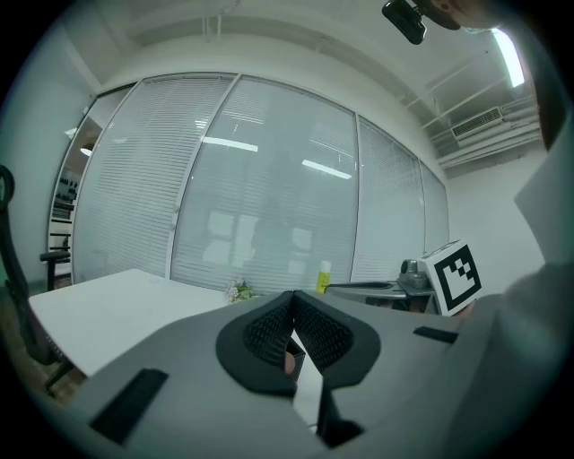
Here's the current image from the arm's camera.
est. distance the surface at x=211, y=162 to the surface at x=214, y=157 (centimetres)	3.9
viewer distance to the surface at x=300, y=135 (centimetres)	81.5
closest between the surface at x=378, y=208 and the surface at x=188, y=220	surface at x=188, y=220
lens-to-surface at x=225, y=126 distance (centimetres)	68.5
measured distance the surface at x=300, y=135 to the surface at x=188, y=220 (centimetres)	86.7
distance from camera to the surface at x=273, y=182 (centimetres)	74.3
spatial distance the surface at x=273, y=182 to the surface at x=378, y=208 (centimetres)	81.7
